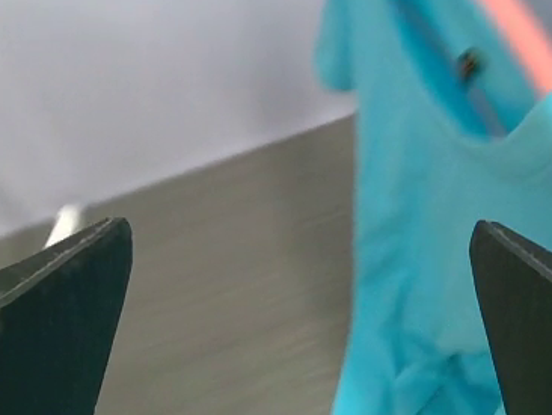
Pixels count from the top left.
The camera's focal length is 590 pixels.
farther from camera (point x=270, y=397 vs point x=62, y=408): point x=270, y=397
closest between point x=483, y=132 and point x=320, y=290: point x=483, y=132
point x=389, y=373 to point x=270, y=397 dist: 12.8 centimeters
point x=41, y=212 camera depth: 82.1 centimeters
depth of point x=389, y=373: 60.8 centimeters
